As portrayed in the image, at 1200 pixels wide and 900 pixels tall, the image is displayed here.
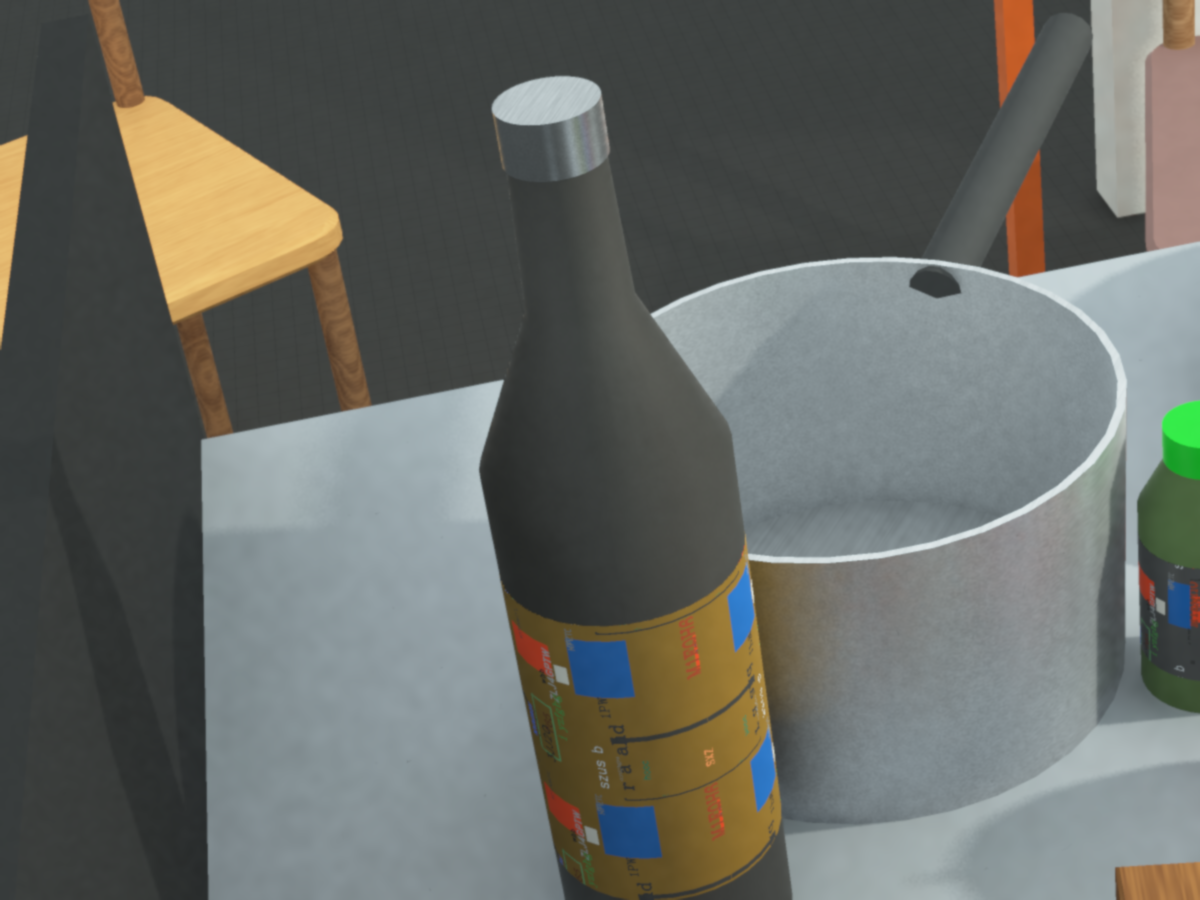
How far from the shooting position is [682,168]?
312.6 cm

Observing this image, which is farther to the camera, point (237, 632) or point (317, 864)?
point (237, 632)

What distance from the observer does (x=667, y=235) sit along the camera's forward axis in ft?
9.773

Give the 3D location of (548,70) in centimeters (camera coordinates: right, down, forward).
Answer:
(-7.3, -53.9, 344.4)

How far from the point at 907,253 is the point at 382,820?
2059 mm

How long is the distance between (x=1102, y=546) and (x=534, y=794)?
0.222m

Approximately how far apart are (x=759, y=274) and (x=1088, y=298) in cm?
23.8

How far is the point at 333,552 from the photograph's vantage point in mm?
1029

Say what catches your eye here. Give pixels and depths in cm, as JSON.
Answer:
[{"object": "bottle", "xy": [622, 550], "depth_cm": 69.4}]

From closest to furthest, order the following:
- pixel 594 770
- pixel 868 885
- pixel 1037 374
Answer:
pixel 594 770 < pixel 868 885 < pixel 1037 374

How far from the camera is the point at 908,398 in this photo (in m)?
0.968

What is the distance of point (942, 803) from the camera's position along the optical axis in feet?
2.754

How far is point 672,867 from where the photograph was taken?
2.493 ft

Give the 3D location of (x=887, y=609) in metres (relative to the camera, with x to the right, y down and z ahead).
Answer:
(0.094, 0.052, 0.789)

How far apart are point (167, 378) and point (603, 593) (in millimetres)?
393

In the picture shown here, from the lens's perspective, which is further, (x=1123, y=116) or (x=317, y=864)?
(x=1123, y=116)

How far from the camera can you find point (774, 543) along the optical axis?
3.225 ft

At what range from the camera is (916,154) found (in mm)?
3067
